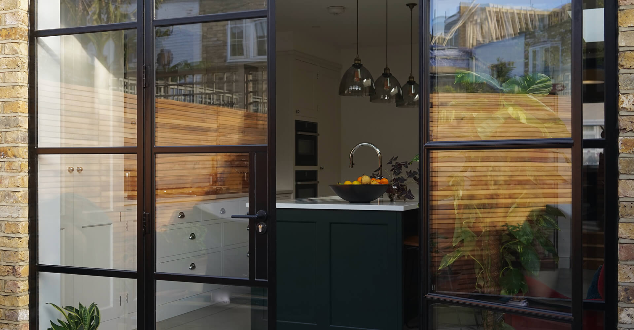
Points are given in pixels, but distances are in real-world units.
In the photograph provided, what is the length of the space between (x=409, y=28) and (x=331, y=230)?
3.59 m

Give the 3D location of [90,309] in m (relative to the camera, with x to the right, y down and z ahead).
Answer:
(-1.23, 0.79, 2.99)

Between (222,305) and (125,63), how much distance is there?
135cm

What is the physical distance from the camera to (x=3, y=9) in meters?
3.04

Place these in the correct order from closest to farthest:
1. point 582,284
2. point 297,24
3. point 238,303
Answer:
point 582,284 < point 238,303 < point 297,24

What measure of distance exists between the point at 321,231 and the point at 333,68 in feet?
13.6

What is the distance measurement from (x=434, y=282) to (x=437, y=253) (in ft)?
0.42

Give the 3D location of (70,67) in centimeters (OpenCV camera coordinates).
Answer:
(-135, -53, 302)

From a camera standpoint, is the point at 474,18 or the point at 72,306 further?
the point at 72,306

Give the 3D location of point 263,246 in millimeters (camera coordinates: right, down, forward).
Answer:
(-253, 386, 2611)

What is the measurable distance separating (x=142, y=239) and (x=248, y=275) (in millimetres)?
626

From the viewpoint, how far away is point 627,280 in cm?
210

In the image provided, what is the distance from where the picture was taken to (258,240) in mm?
2617

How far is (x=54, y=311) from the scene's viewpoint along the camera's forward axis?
308cm

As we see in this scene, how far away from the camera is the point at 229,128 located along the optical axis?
2678 mm

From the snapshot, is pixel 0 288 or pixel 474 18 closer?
pixel 474 18

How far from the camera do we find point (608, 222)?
2.40m

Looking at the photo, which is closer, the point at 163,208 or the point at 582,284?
the point at 582,284

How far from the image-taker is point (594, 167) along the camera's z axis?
246cm

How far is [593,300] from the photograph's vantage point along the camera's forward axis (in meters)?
2.41

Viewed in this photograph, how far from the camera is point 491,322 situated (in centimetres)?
229

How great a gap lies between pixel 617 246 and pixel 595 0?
110 centimetres

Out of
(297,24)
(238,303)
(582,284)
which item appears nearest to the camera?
(582,284)
